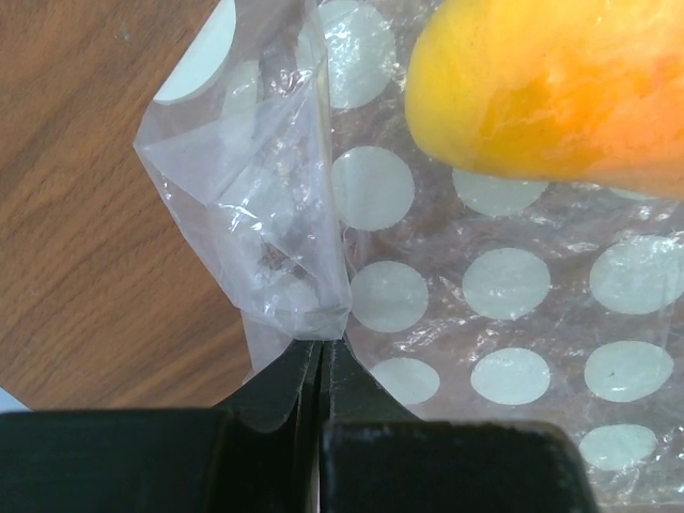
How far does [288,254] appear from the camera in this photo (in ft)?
0.485

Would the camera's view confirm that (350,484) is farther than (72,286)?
No

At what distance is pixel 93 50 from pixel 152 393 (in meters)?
0.157

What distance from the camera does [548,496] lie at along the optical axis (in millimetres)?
31

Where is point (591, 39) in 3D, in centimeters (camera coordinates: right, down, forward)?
(4.7, -4.3, 8.0)

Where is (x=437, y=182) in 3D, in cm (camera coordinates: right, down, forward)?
(2.8, -2.5, 13.2)

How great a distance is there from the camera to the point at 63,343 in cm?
20.5

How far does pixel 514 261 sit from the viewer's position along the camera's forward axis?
0.463 ft

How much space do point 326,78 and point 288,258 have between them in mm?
61

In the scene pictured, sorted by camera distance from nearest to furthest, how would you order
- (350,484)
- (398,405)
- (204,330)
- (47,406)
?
(350,484)
(398,405)
(204,330)
(47,406)

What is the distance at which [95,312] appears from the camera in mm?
190

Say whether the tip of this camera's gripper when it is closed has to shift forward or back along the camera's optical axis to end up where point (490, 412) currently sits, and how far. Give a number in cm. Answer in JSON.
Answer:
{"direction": "forward", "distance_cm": 2.5}

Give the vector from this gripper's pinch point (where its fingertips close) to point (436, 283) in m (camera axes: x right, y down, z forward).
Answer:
(0.040, -0.016, 0.002)

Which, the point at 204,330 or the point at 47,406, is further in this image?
the point at 47,406

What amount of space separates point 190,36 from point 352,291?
9.9 centimetres

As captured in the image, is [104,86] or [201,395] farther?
[201,395]

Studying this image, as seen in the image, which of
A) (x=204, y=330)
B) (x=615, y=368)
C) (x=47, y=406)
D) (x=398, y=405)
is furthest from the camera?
(x=47, y=406)

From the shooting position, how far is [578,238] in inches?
5.24

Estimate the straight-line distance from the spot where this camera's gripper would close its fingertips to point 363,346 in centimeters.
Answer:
2.7

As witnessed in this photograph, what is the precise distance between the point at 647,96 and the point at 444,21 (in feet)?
0.152

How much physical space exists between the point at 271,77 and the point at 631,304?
139mm

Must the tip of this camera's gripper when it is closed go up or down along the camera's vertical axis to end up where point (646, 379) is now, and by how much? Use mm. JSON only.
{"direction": "down", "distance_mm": 20}

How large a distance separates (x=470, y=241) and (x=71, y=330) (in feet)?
0.620

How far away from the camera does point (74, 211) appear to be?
16.5 centimetres

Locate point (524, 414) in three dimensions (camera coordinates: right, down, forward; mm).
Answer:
(72, 64, 171)

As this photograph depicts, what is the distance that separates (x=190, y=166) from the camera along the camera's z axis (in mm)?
142

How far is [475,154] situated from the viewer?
4.08 inches
